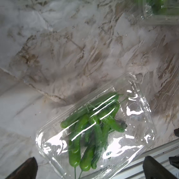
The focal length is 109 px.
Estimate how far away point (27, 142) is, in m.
0.197
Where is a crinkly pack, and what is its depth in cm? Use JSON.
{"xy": [135, 134], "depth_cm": 26.9}
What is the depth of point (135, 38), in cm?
22.1
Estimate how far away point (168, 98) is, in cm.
27.9
